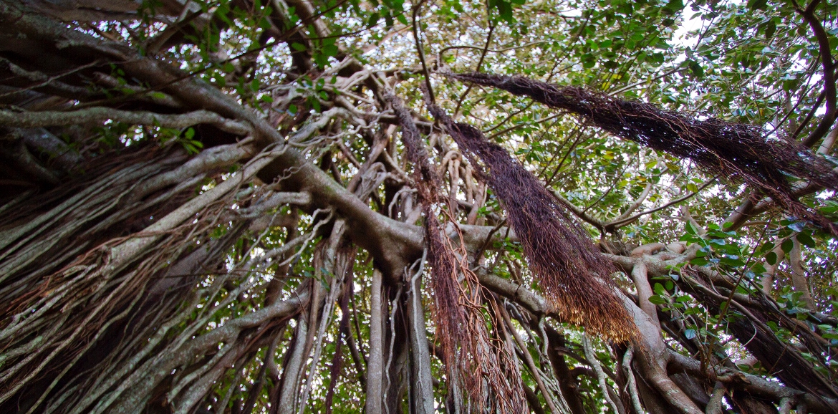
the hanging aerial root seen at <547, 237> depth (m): 2.41
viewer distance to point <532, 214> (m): 2.49
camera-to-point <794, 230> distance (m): 1.99
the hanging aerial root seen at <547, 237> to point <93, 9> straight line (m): 2.60
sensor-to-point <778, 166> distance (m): 2.06
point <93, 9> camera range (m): 2.51
